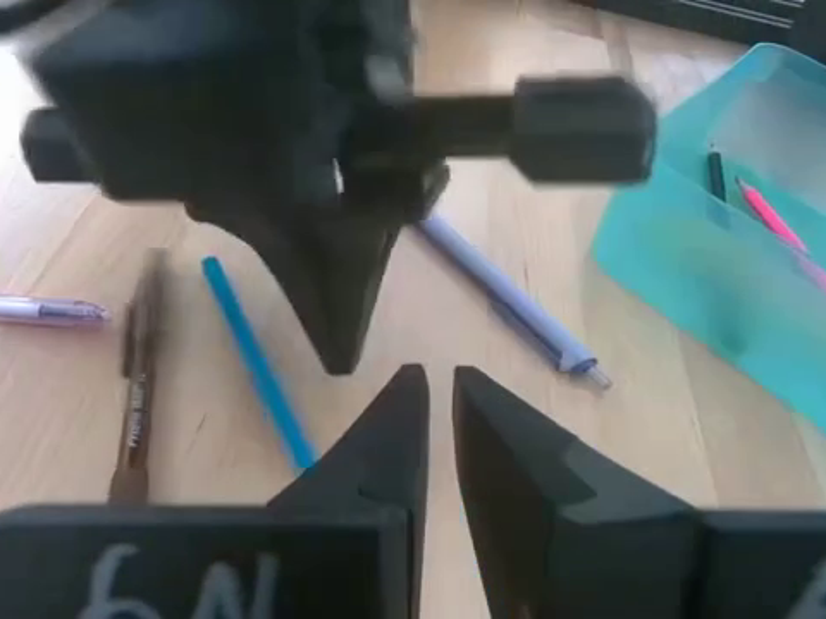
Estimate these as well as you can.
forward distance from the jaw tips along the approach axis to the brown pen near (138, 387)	8.4 cm
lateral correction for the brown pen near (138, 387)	left
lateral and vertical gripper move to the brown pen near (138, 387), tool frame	left 9.7 cm and down 4.3 cm
